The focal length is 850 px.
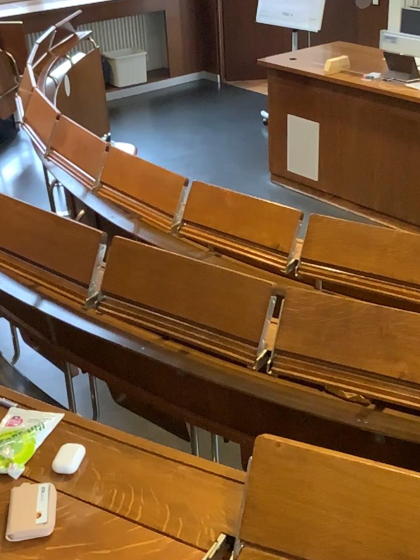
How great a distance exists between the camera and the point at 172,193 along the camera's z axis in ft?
11.0

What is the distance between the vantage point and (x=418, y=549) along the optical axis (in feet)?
3.66

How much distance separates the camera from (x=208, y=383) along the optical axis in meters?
2.41

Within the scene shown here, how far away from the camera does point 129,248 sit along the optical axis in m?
2.42

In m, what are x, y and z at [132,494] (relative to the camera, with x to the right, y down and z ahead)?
(-0.13, 0.35, 1.37)

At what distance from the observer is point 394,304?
2791mm

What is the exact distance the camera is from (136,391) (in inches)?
111

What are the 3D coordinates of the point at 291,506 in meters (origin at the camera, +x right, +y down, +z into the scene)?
(0.12, 0.32, 1.19)

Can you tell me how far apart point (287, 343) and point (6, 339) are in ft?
6.16

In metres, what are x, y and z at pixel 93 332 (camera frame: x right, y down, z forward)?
(-0.35, 0.16, 2.56)

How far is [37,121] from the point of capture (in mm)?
4328

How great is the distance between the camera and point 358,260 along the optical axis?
9.32 ft

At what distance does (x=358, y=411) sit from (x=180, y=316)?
21.0 inches

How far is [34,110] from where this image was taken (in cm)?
440

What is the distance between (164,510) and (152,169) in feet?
7.46
